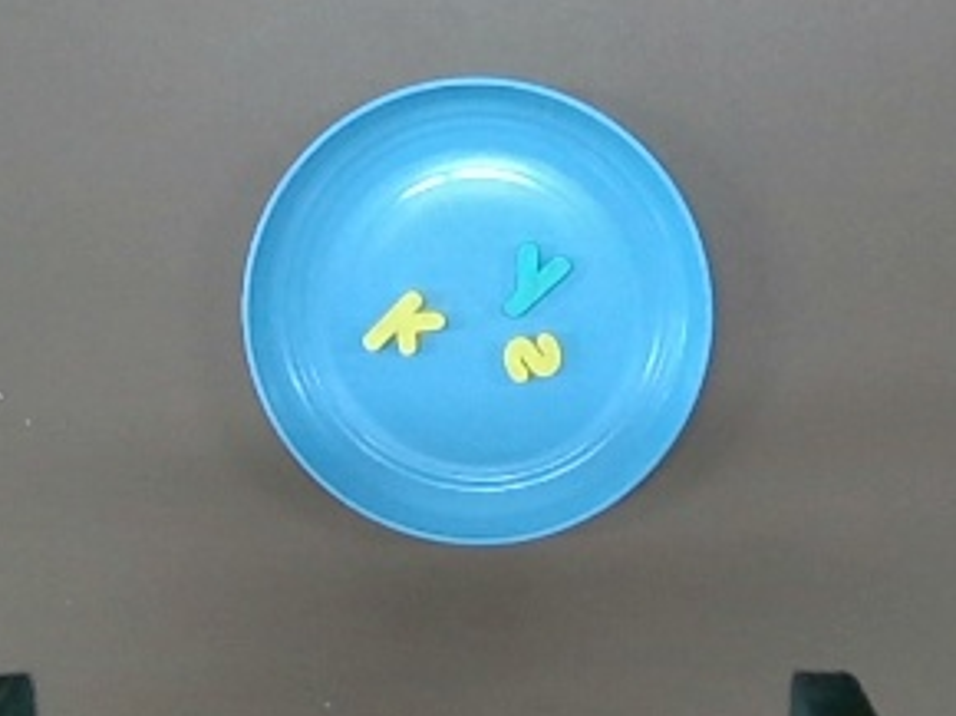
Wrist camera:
Q: the blue plate at (476,268), width
A: 9.0cm
B: 19.5cm
A: B
